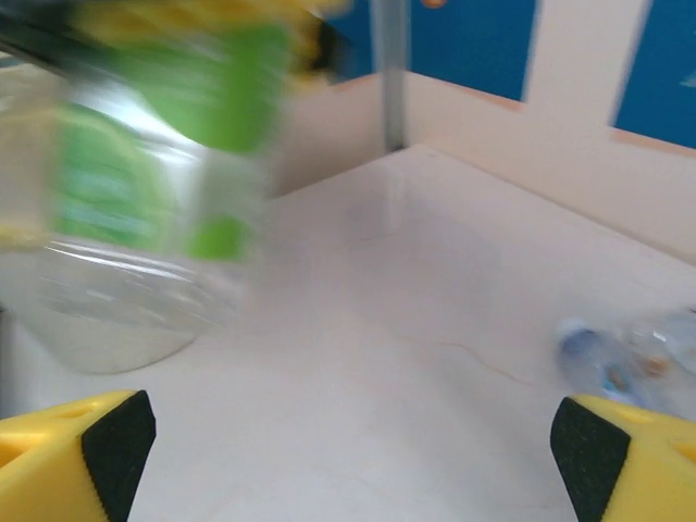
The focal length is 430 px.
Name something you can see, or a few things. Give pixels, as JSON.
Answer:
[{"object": "green-label bottle", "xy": [152, 174]}]

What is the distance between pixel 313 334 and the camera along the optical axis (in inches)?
18.31

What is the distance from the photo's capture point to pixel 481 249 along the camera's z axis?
553 millimetres

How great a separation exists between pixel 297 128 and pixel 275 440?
0.532 m

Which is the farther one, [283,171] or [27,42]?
[283,171]

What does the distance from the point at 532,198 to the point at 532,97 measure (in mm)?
143

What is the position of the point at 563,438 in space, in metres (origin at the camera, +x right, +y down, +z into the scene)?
(0.045, 0.037, 0.088)

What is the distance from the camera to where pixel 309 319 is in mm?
485

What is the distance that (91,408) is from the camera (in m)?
0.083

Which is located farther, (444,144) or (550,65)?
(444,144)

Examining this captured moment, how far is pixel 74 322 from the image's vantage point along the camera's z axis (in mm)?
418

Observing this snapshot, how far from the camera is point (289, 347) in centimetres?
45.4

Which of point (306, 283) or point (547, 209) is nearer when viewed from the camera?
point (306, 283)

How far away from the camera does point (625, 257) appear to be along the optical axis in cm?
51.4

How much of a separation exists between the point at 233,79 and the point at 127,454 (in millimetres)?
92

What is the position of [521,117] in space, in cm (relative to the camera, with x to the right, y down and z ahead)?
(25.2, -20.5, 60.9)

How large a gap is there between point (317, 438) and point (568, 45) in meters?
0.528

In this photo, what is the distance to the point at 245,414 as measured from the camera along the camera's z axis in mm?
395
